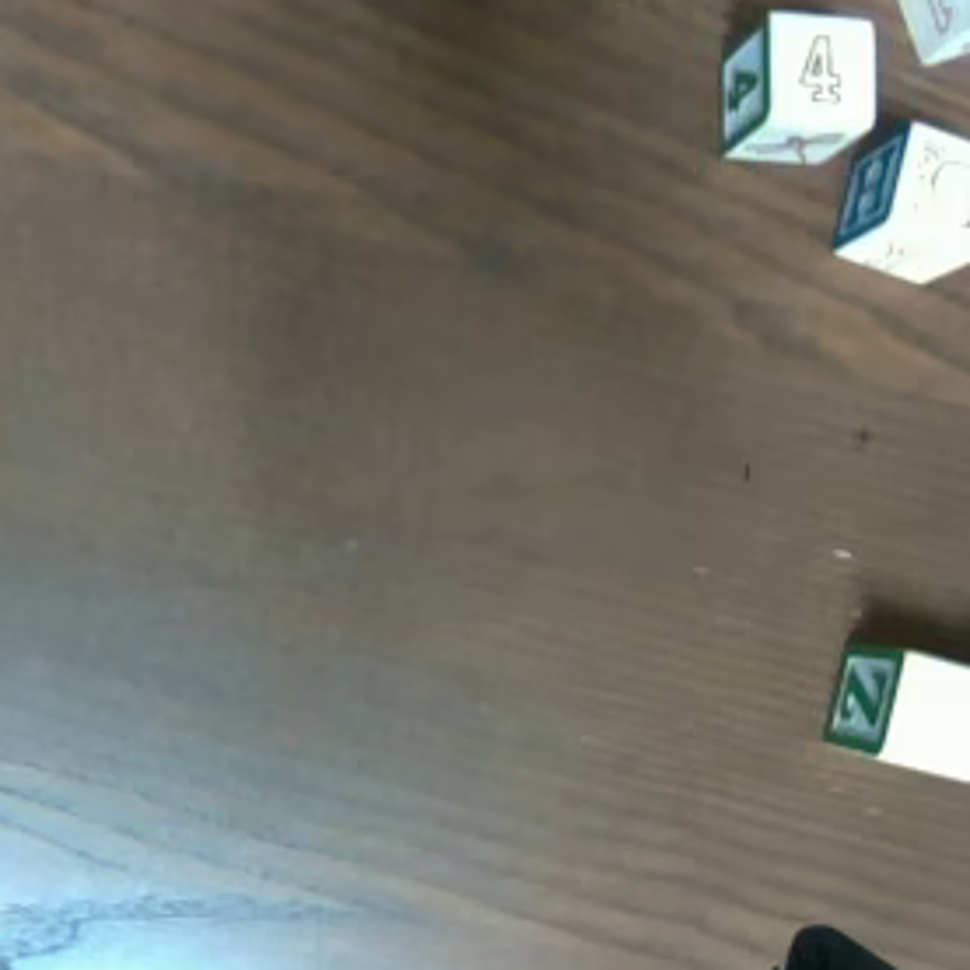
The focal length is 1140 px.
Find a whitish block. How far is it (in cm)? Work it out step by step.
Position in the image: (803, 61)
Edge pixels: (723, 87), (873, 87)
Size in pixels = 873 - 723 = 150 px
Actual size ≈ 4.0 cm
Distance = focal length * actual size / size in pixels = 1140 * 4.0 / 150 = 30.4 cm
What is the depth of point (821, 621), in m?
0.33
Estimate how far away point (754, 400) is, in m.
0.33
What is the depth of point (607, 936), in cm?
32.3
